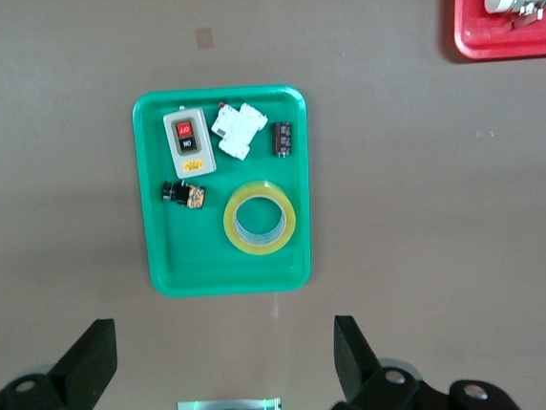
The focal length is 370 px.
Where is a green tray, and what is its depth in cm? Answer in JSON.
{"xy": [157, 257], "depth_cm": 60.7}
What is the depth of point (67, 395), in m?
0.11
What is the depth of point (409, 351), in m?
0.68
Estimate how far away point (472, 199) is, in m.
0.62
